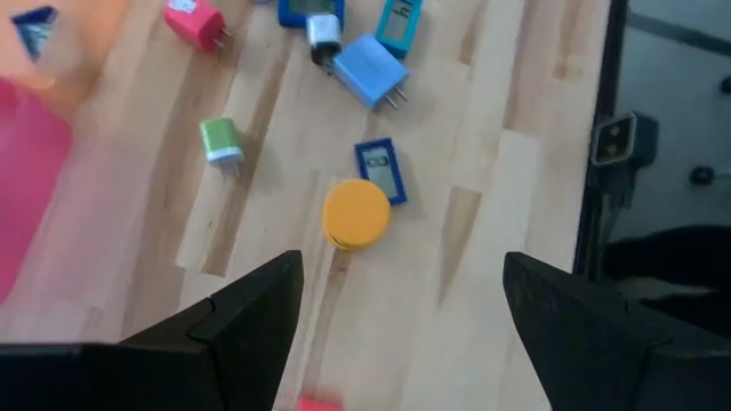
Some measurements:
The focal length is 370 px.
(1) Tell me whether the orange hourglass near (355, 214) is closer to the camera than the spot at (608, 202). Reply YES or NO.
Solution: YES
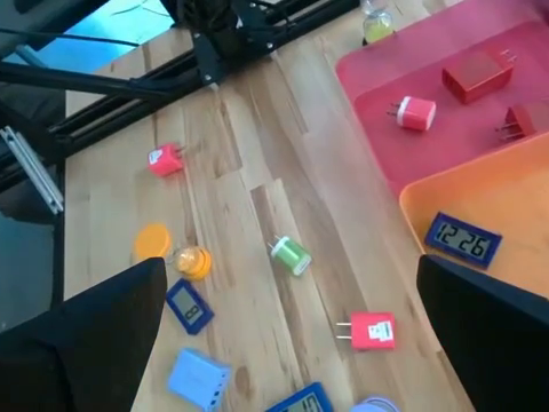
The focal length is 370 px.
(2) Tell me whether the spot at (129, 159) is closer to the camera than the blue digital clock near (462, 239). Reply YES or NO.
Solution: NO
